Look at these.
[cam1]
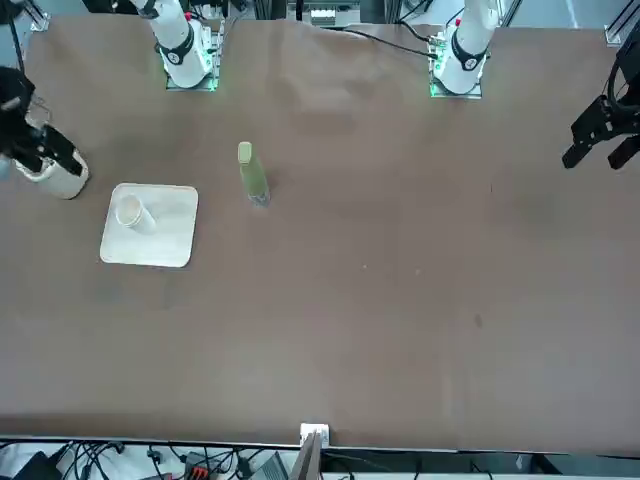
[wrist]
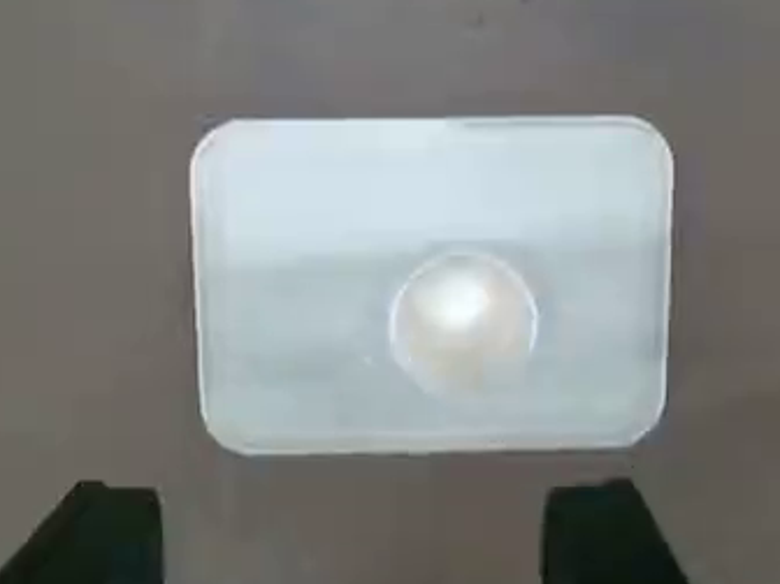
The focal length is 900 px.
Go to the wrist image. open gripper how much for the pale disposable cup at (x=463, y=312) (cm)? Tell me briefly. The span of the pale disposable cup at (x=463, y=312) from edge to edge is 9.4 centimeters.
